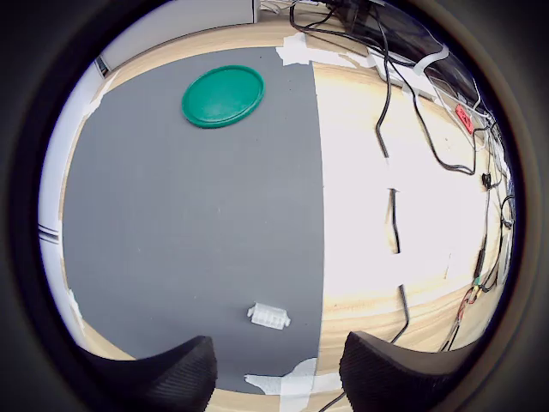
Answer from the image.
- Need depth of pixel <141, 195> from the camera. A rough figure will do.
- approximately 195 mm
- Say the depth of pixel <111, 222>. A rough figure will do.
- approximately 191 mm
- Is pixel <281, 344> nearer than 300 mm to the camera or not? Yes or no?
- yes
